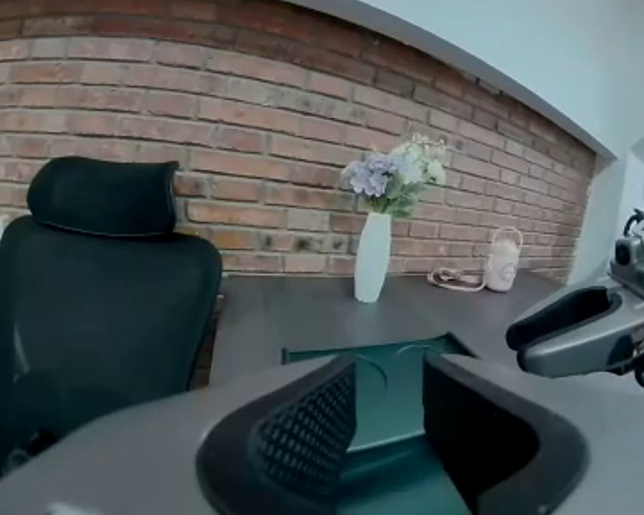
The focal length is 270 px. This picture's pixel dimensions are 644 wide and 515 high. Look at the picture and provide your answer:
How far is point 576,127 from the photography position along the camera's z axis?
0.70 meters

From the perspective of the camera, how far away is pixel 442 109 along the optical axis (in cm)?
67.2

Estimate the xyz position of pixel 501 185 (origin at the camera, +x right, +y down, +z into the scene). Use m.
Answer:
(0.646, -0.260, 0.814)

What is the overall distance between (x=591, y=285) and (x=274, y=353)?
41.7 centimetres

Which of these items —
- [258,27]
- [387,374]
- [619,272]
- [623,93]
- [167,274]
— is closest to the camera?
[619,272]

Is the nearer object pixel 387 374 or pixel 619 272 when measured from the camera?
pixel 619 272

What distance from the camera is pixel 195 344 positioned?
17.08 inches

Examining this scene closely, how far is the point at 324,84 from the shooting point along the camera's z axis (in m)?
0.59

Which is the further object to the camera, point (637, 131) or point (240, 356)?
point (637, 131)

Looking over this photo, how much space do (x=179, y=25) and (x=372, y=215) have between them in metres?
0.62

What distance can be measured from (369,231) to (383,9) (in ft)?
1.63

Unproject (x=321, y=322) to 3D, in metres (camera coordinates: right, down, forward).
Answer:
(-0.004, 0.124, 0.520)

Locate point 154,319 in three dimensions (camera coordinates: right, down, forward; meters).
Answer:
(-0.277, 0.104, 0.435)

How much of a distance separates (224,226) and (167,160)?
0.20m

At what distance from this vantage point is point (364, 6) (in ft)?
1.42

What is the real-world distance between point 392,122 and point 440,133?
168mm

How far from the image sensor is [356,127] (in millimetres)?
639

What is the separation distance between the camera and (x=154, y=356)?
417 millimetres

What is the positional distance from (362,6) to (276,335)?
68.0cm

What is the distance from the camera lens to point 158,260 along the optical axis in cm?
46.5

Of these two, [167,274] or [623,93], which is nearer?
[167,274]

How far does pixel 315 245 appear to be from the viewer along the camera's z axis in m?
0.72

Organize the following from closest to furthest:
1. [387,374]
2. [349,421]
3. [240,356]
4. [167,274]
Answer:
1. [349,421]
2. [387,374]
3. [240,356]
4. [167,274]
